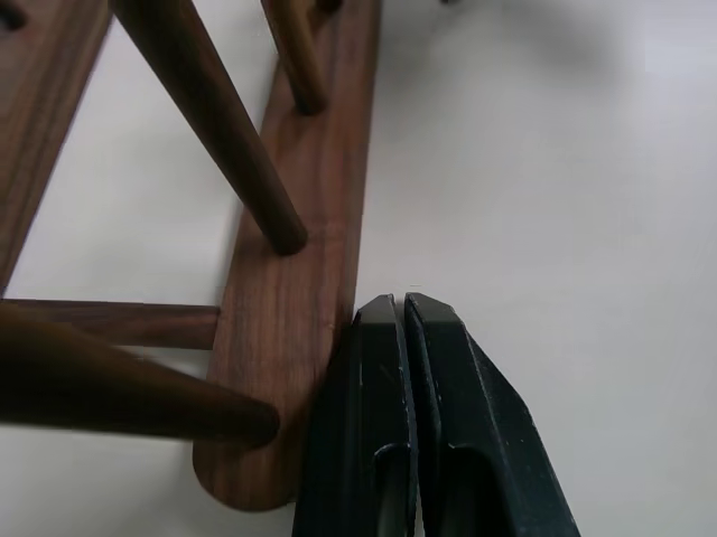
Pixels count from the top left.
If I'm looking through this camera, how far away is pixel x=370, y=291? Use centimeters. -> 10.5
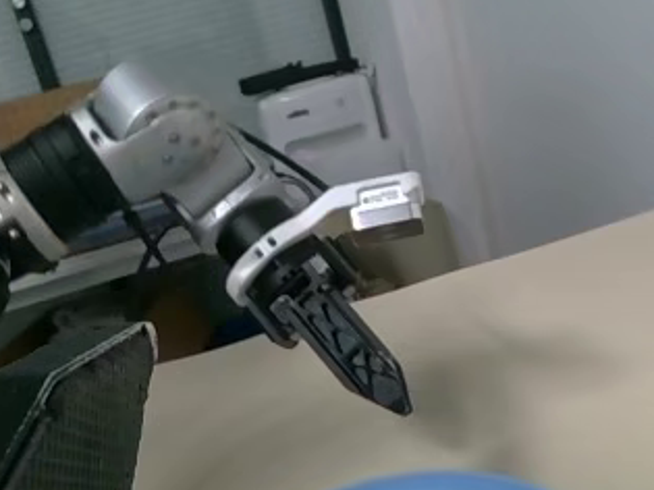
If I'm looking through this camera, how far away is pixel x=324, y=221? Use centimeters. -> 43.2
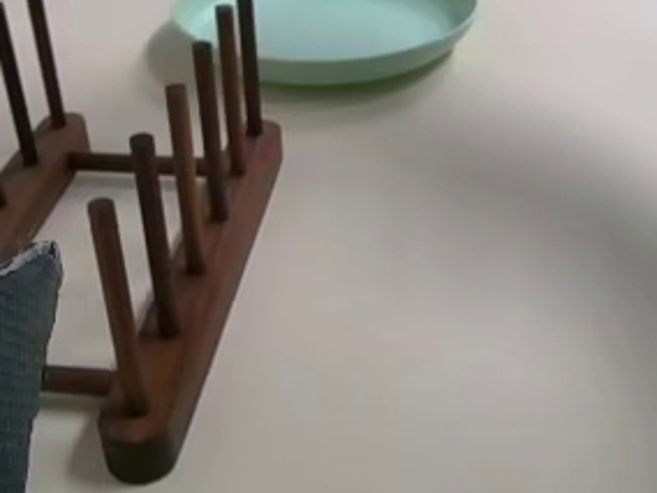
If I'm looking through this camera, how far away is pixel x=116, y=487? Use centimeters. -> 27.8
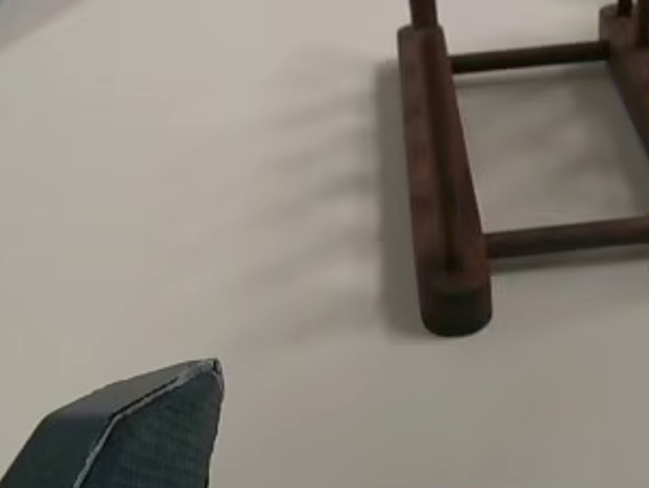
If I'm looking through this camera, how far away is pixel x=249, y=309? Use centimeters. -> 29.7
